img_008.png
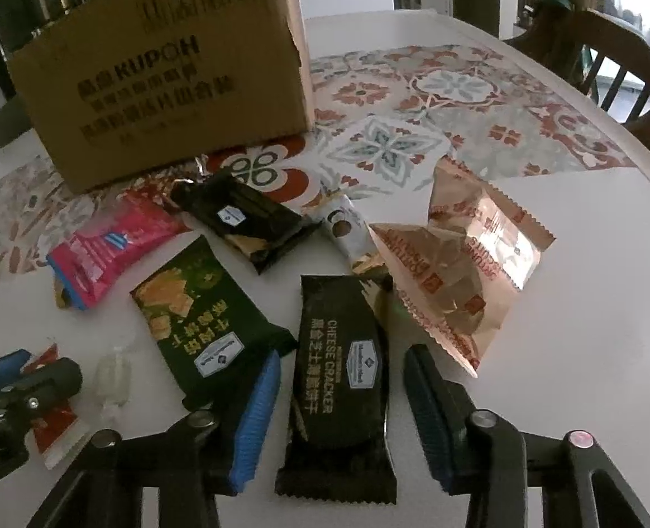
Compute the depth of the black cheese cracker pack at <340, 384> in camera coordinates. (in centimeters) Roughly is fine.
12 cm
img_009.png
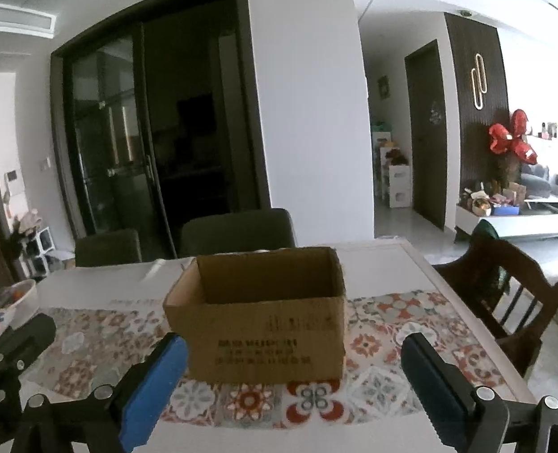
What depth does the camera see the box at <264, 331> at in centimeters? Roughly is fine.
32 cm
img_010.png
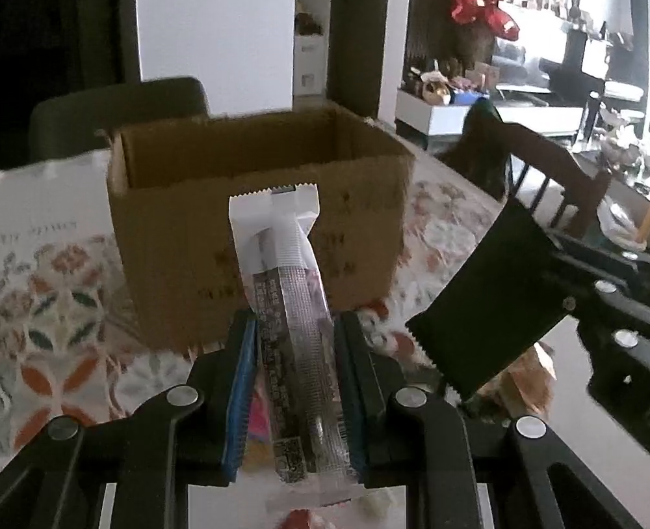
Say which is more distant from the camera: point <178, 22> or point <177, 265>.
point <178, 22>
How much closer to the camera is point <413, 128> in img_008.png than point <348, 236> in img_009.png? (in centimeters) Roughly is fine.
139 cm
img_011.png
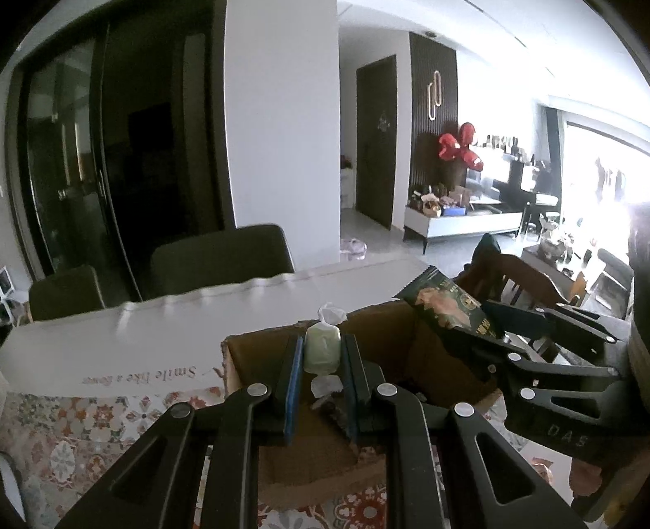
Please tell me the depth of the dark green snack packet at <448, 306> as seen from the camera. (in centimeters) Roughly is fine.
14 cm
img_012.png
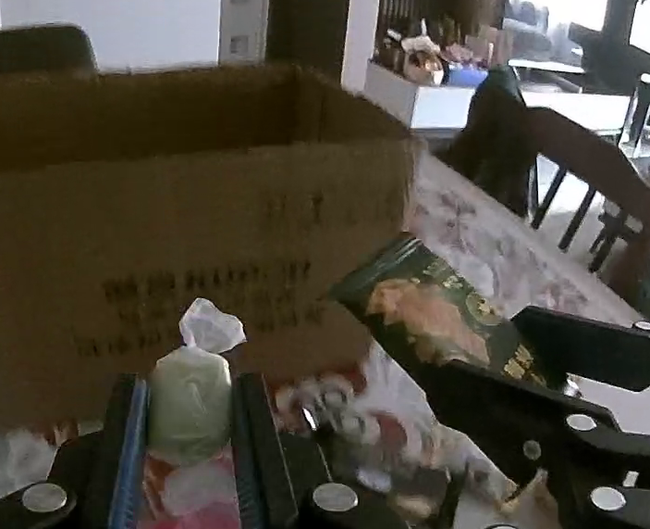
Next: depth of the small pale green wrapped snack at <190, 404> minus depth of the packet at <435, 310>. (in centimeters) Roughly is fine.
-5 cm
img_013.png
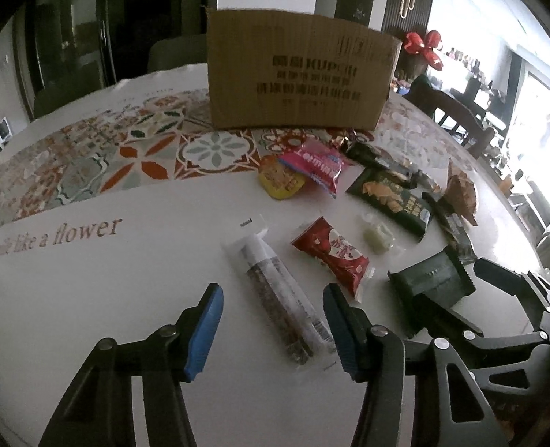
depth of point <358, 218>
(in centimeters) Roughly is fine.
18 cm
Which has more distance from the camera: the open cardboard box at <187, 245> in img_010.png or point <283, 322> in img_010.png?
the open cardboard box at <187, 245> in img_010.png
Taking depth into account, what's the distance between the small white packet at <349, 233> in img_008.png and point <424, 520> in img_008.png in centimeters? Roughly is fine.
12 cm
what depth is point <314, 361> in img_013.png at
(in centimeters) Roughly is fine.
11 cm
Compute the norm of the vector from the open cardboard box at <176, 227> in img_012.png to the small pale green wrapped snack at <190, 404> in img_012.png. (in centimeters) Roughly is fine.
13 cm
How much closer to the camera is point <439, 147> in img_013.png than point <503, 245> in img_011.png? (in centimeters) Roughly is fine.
222 cm
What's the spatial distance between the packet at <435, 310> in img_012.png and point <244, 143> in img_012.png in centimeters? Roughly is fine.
25 cm
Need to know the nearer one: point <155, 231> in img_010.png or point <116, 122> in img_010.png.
point <155, 231> in img_010.png
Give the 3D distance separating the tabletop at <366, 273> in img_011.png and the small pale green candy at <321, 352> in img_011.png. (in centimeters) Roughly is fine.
52 cm
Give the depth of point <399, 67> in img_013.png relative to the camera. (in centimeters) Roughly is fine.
192 cm
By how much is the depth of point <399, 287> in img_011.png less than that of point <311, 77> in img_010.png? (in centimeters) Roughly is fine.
288 cm
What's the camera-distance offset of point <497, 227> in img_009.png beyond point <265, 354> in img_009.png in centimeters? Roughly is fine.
153 cm
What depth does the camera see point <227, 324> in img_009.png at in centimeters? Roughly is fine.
32 cm
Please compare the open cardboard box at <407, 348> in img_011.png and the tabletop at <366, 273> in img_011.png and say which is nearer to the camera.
the open cardboard box
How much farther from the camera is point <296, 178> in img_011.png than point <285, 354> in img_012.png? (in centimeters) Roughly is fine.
96 cm
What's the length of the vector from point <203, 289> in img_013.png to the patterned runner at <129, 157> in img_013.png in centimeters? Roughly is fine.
20 cm
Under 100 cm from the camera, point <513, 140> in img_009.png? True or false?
false
